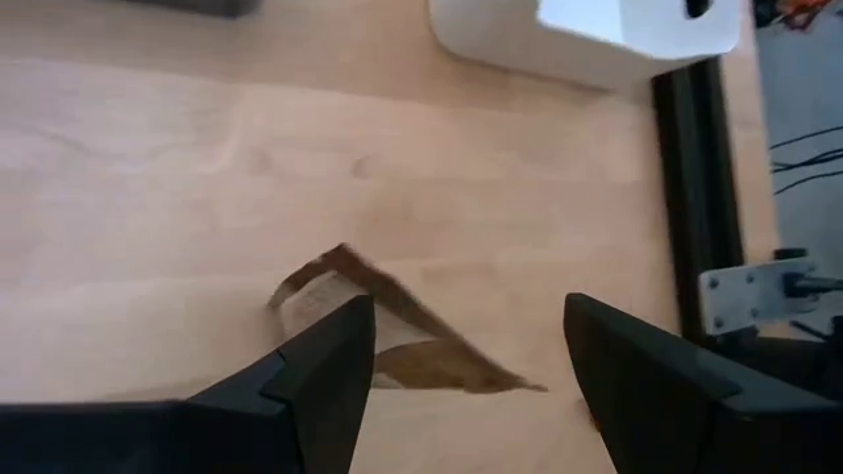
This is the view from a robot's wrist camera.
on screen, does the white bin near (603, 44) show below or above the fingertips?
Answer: above
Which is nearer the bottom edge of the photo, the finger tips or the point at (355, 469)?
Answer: the point at (355, 469)
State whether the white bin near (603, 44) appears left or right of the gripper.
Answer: right
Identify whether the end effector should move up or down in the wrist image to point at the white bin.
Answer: up
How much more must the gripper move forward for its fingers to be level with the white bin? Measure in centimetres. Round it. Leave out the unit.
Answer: 18
